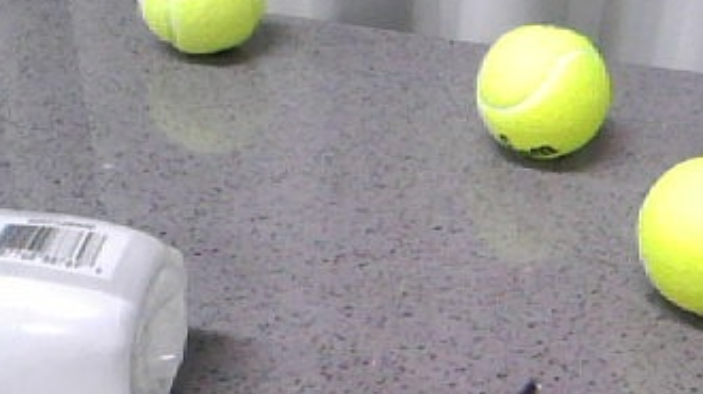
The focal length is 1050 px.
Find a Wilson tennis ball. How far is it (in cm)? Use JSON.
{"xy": [542, 86], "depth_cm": 50.2}
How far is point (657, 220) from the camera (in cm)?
41.8
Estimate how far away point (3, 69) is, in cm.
56.6
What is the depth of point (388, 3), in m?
0.679
